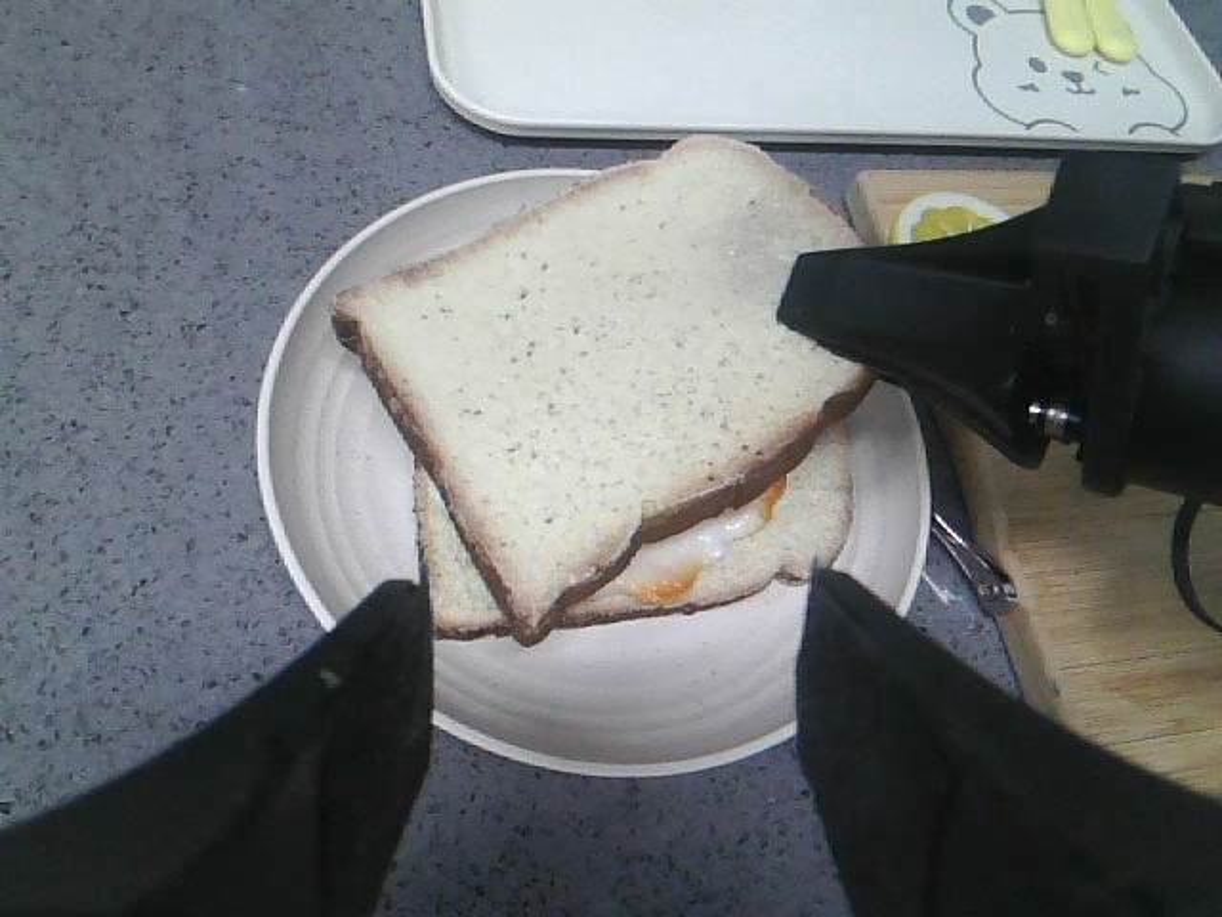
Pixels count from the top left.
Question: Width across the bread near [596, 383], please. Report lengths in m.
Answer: 0.143m

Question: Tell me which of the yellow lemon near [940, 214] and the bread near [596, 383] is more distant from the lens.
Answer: The yellow lemon

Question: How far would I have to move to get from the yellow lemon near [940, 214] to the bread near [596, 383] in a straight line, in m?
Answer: 0.180m

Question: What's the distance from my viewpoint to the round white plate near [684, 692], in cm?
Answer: 26.2cm

